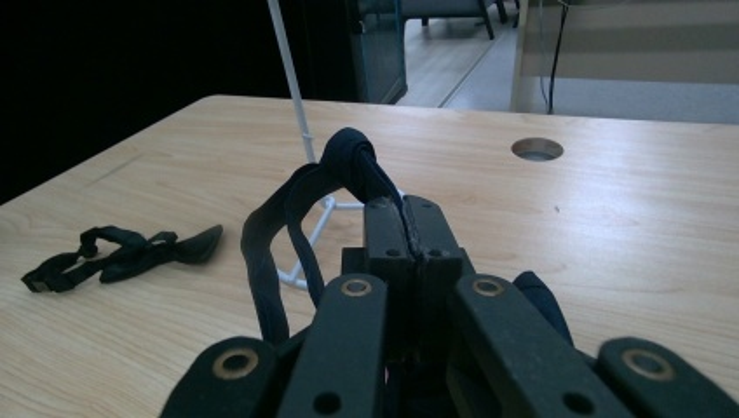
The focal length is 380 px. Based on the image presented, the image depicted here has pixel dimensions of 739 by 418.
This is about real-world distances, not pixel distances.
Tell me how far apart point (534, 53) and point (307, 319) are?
139.6cm

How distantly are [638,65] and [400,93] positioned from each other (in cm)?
114.4

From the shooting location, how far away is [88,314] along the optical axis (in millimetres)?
281

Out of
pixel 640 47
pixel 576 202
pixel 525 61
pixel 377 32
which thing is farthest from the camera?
pixel 377 32

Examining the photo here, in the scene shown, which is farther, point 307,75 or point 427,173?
point 307,75

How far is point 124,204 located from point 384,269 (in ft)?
1.373

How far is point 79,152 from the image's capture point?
3.401 ft

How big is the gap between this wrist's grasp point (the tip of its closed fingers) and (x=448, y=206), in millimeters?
224

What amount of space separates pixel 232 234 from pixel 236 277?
0.188ft

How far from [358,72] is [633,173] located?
1377 millimetres

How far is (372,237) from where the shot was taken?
0.087 m

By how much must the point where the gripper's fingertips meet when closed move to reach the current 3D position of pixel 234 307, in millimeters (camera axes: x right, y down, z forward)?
(-104, 64, 157)

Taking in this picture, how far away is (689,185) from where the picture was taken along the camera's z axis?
0.310 metres

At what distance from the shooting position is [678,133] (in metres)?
0.375

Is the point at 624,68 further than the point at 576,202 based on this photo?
Yes

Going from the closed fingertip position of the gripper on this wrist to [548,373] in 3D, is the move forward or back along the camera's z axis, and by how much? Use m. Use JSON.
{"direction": "back", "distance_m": 0.061}

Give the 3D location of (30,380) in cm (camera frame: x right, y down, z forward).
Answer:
(-21.7, 11.0, 24.2)

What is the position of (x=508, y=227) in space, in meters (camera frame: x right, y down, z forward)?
(0.110, 0.015, 0.298)

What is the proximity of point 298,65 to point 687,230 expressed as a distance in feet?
4.468

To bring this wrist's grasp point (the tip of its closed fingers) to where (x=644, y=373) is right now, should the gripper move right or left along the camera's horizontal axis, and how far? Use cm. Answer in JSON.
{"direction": "right", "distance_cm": 3.0}

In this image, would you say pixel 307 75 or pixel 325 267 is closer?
pixel 325 267

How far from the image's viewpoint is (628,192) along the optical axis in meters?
0.313

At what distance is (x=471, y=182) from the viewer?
0.354 meters

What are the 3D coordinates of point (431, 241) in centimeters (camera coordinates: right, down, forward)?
(1.4, 0.7, 8.5)

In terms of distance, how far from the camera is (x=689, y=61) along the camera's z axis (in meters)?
1.172

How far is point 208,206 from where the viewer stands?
37.8cm

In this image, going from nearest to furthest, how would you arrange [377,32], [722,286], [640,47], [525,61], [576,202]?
1. [722,286]
2. [576,202]
3. [640,47]
4. [525,61]
5. [377,32]
